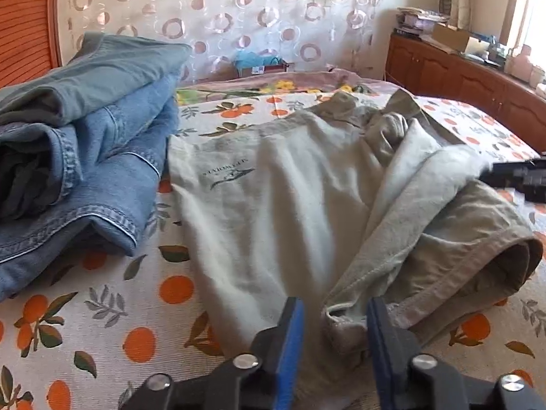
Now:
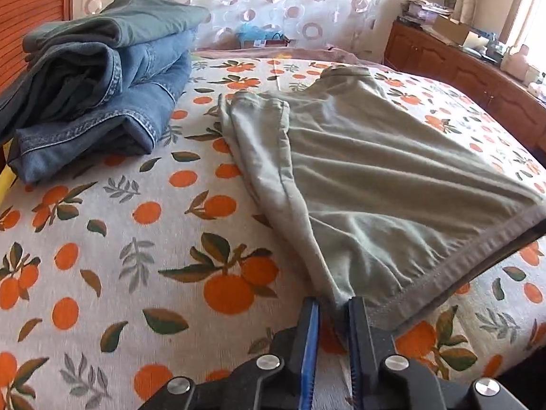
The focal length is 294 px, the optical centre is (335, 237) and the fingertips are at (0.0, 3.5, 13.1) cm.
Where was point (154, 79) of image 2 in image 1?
[129, 147]
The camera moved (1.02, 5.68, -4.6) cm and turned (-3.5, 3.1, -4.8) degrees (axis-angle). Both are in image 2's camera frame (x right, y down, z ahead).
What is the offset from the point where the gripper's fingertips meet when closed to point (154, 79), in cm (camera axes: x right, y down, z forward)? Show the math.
Same point in image 1: (129, 147)
Lens distortion: too large to triangulate
Estimated depth ≈ 21.4 cm
Right of the camera ≈ -17.4 cm
Down from the camera ≈ -15.2 cm
From the fingertips = (right, down, depth) − fingertips = (-17.4, -15.2, 21.4) − (0.0, 3.5, 13.1) = (-17.4, -18.7, 8.3) cm
Between the fingers? no
